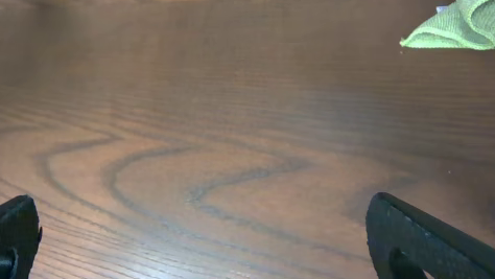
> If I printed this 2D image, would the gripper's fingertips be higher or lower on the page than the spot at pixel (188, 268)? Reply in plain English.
The gripper's fingertips are higher in the 2D image.
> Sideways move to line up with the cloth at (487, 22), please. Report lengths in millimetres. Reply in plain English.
The lateral shift required before the jaws line up with the cloth at (487, 22) is 232 millimetres right.
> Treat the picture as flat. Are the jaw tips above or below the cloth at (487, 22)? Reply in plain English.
In the picture, the jaw tips are below the cloth at (487, 22).
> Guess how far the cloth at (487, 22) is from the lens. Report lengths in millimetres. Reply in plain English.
Relative to the camera, the cloth at (487, 22) sits at a depth of 270 millimetres.
